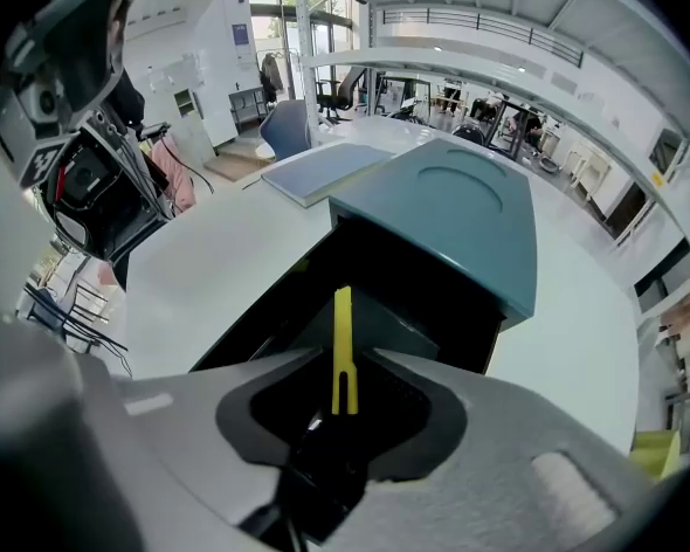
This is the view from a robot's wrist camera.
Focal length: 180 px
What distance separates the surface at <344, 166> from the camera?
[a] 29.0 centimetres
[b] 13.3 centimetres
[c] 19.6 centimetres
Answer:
a
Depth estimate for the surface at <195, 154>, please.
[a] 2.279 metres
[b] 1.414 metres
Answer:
a
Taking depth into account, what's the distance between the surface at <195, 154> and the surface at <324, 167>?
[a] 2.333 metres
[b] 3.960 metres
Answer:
b
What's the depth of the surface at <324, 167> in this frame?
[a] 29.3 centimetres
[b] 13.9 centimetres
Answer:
a
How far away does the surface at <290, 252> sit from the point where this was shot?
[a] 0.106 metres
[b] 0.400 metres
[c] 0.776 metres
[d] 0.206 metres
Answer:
d
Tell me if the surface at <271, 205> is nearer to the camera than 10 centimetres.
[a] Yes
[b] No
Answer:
b
